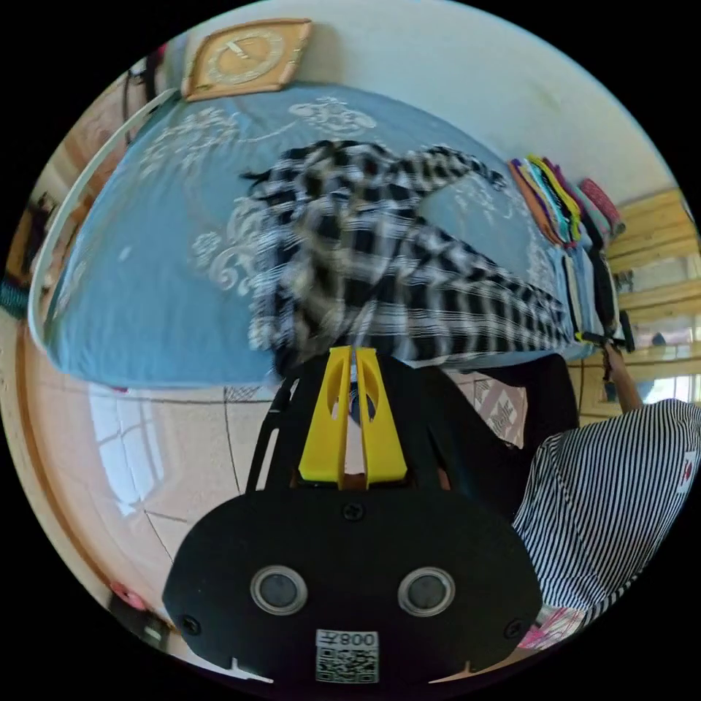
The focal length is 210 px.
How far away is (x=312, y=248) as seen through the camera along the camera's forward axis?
251 millimetres

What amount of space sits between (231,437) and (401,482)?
87.7 cm

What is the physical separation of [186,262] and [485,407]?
1474mm

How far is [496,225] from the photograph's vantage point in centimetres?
42.5

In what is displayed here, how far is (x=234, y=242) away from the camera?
0.24 metres

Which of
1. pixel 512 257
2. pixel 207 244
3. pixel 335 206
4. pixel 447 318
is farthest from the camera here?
pixel 512 257

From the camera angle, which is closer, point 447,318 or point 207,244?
point 207,244

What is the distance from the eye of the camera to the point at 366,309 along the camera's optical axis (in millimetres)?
283

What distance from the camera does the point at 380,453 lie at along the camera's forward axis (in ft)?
0.22

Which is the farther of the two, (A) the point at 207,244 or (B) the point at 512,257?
(B) the point at 512,257

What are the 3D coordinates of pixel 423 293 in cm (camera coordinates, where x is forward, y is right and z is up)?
(32.0, 11.5, 10.5)

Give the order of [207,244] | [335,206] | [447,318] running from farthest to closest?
[447,318], [335,206], [207,244]

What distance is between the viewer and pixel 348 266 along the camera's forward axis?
279 mm

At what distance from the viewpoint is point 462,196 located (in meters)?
0.39

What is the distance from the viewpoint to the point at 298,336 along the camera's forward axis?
230 mm

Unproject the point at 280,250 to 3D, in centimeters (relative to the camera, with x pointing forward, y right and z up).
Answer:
(23.7, -9.6, 13.8)

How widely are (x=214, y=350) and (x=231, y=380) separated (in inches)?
1.85

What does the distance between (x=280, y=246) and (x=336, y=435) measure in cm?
25.6

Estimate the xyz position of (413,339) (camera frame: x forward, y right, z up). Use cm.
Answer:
(30.1, 8.9, 2.6)

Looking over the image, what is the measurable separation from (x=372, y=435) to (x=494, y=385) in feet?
4.66

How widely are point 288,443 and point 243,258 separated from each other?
0.900ft

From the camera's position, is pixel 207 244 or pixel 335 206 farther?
pixel 335 206

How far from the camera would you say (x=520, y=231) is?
1.552ft
